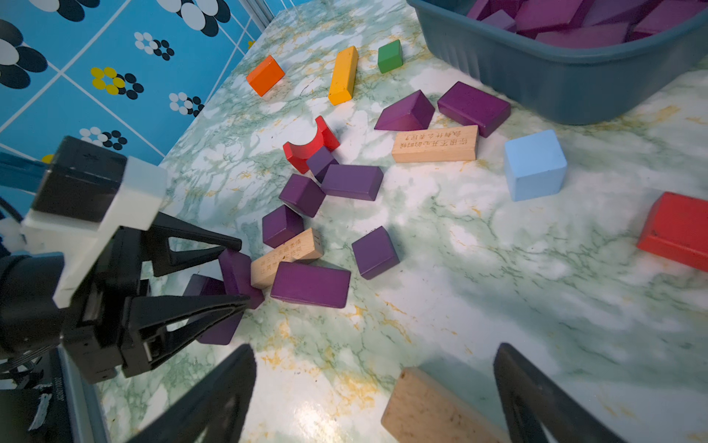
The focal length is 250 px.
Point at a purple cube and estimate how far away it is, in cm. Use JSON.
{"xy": [465, 103], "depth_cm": 22.4}
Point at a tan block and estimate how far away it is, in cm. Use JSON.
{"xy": [301, 248], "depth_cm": 22.9}
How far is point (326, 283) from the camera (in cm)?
20.7
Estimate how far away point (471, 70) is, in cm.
23.1
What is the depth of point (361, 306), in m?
0.20
